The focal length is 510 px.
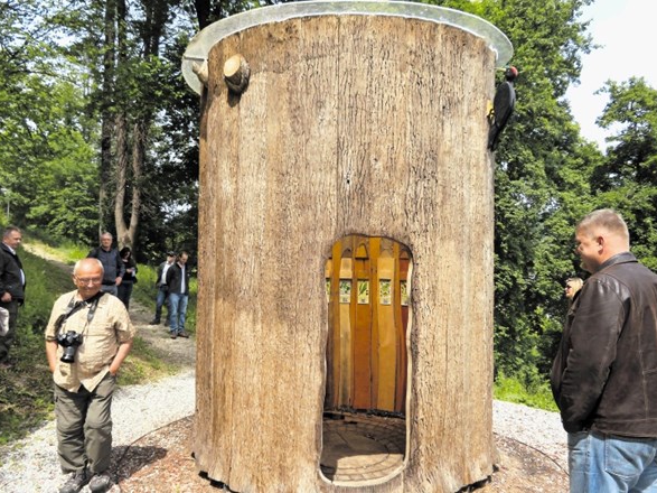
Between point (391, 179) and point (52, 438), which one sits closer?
point (391, 179)

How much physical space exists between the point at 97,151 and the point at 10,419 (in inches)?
1035

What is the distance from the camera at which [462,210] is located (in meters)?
3.77

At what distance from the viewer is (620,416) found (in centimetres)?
248

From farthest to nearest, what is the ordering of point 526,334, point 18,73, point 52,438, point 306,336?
point 526,334 → point 18,73 → point 52,438 → point 306,336

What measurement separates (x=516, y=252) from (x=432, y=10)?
12.4m

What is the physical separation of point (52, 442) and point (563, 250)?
15381 mm

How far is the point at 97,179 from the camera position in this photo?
2781cm

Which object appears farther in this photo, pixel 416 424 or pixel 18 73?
pixel 18 73

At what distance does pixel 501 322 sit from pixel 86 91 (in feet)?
46.5

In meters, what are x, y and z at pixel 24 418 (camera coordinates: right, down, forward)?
(-3.39, 1.91, 5.65)

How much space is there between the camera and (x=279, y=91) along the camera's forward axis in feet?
11.7

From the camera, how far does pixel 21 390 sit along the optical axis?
6.26 meters

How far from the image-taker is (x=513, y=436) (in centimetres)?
560

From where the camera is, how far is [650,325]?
249 cm

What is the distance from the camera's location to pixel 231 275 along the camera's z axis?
3.73 meters

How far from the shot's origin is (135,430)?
548cm

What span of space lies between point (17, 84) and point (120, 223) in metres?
4.48

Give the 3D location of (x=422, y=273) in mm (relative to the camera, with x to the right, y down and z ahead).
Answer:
(664, 194, 3610)

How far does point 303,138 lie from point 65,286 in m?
12.2

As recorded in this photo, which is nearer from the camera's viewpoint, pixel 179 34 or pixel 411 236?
pixel 411 236

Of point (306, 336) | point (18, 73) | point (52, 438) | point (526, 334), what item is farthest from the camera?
point (526, 334)

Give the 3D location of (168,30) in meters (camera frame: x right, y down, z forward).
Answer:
(-4.59, -6.18, 14.59)
